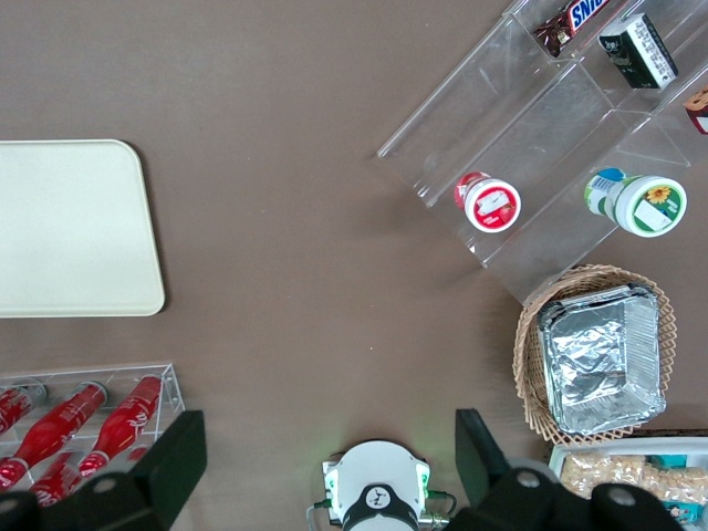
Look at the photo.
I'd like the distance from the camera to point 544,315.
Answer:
58.4 centimeters
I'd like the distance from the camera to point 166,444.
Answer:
12.0 centimeters
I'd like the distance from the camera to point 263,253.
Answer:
63.3 centimeters
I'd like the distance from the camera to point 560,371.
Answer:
60.4 centimeters
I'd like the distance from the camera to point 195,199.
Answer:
60.7 centimeters
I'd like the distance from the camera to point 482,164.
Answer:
59.3 centimeters
